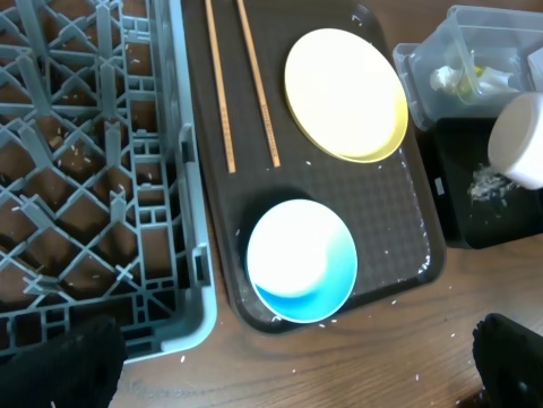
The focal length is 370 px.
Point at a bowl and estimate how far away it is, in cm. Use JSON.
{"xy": [300, 249], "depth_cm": 40.7}
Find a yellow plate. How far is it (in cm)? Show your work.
Location: (345, 94)
Opposite edges: (304, 35), (385, 157)
Apparent span = sqrt((385 - 304)^2 + (157 - 35)^2) = 146 px
Actual span: about 18.6 cm
Depth = focal length * actual span / apparent span = 370 * 18.6 / 146 = 47.1 cm
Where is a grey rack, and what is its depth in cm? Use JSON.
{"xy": [102, 200], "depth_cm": 33.5}
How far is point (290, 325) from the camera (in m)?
0.39
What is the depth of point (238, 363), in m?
0.36
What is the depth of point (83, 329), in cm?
8.4
